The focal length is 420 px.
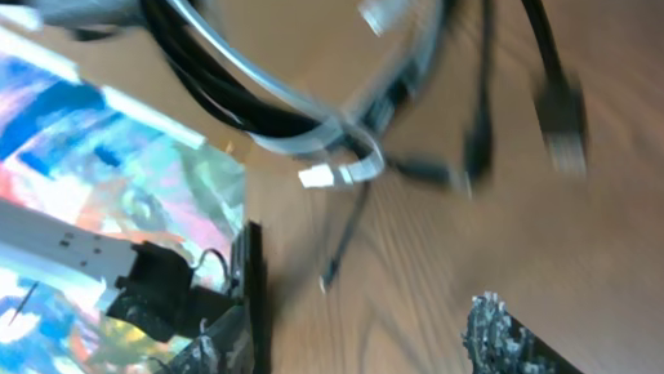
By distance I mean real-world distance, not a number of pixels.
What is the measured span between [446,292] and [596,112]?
15.2 centimetres

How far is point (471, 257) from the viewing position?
0.286m

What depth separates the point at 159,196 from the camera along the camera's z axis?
1.065 m

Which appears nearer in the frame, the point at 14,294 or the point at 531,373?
the point at 531,373

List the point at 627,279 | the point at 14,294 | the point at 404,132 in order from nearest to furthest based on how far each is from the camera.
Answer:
the point at 627,279 < the point at 404,132 < the point at 14,294

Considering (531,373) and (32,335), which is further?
(32,335)

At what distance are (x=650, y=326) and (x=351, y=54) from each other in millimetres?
619

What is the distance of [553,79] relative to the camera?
0.978ft

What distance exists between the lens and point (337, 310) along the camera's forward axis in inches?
15.58

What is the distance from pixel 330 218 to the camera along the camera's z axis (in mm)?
495

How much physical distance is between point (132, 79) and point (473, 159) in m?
0.816

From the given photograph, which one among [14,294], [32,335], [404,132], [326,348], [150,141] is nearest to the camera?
[326,348]

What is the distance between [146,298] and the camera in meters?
0.451

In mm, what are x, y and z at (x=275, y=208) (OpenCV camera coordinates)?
(-90, 34, 678)

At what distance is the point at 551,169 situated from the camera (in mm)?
264

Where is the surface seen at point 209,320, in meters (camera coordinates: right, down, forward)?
(-0.142, 0.156, 0.490)

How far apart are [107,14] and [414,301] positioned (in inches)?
10.31

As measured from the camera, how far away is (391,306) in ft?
1.095

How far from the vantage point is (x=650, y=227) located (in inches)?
7.81

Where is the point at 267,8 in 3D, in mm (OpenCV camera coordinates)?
(-133, -371, 880)

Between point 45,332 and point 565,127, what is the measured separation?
4.736 ft

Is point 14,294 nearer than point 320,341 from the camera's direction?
No

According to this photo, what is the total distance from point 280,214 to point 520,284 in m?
0.446
